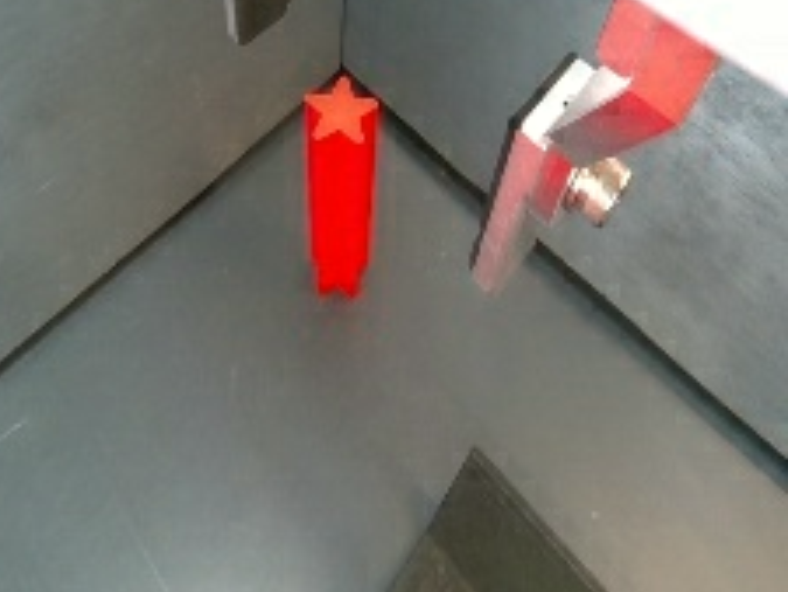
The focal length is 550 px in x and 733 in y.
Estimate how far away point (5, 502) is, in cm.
27.6
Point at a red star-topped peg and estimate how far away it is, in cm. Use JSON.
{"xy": [341, 187], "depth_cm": 27.2}
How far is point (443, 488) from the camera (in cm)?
28.0
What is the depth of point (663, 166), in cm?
30.4
